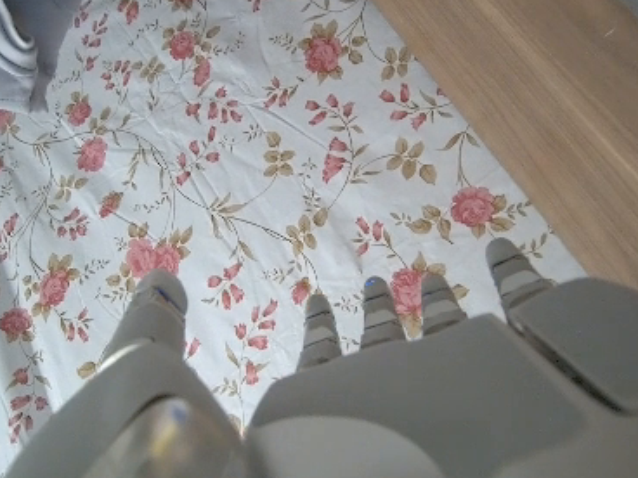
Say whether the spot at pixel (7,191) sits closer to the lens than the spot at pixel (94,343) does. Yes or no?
No
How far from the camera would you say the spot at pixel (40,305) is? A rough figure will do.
About 584 mm
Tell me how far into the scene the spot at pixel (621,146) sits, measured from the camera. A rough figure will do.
About 290 mm
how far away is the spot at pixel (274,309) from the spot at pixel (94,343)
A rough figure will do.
About 288 mm
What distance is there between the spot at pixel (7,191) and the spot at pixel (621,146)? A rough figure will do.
About 861 mm
